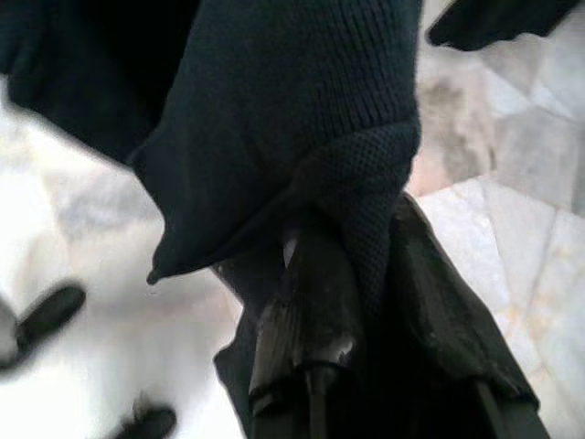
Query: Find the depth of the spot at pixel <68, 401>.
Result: Approx. 0.643 meters
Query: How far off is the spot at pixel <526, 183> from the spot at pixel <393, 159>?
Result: Approx. 1.133 meters
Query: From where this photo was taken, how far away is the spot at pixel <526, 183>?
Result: Approx. 1.004 meters
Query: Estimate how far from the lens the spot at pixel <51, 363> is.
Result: Approx. 0.655 meters
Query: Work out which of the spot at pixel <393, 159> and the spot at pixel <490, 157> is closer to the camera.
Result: The spot at pixel <393, 159>
